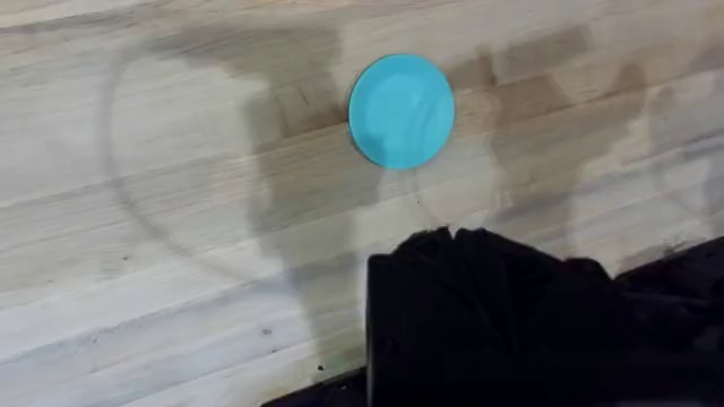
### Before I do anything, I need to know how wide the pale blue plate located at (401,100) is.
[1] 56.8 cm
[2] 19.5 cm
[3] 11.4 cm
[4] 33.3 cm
[3]

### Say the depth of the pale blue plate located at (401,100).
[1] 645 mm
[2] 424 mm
[2]

